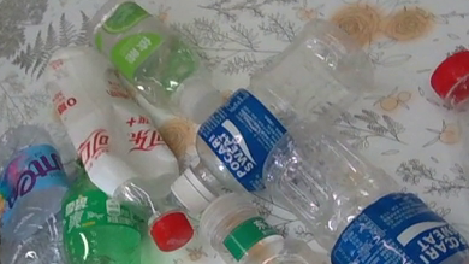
Sweeping your gaze from the left side of the picture, which of the red cap located at (455,80) or the white cap located at (188,188) would you notice earlier?
Answer: The white cap.
Putting the white cap located at (188,188) and the red cap located at (455,80) in a lunchbox without changing their sideways order in the image, on which side does the white cap located at (188,188) end up: left or right?
Answer: Left.
